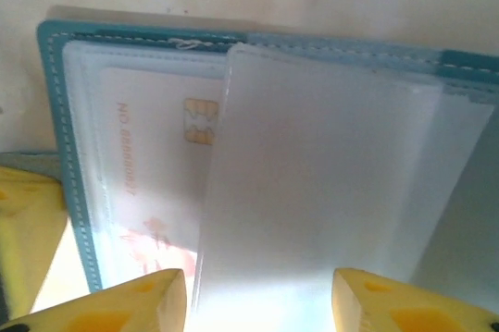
The gap from the gripper tips to the blue card holder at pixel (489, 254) is around 58 millimetres.
